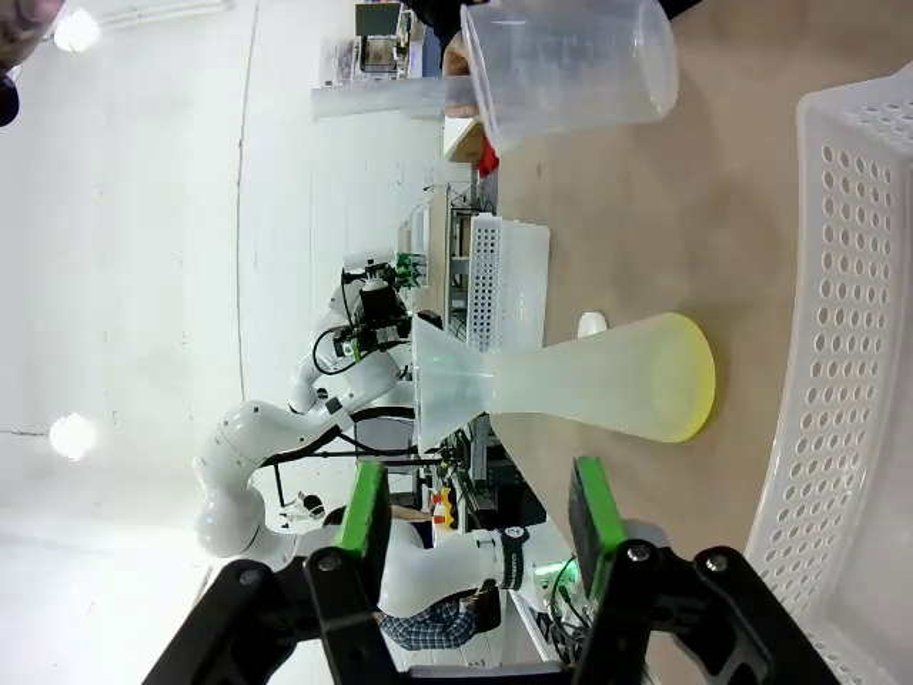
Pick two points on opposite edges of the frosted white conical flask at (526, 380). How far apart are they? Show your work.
True span ≈ 22.4 cm
Opposite edges: (415, 384), (713, 374)
Span in pixels = √((713 − 415)² + (384 − 374)²) = 298 px
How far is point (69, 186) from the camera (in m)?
3.46
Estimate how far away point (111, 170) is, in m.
3.56
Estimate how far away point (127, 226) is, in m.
3.70
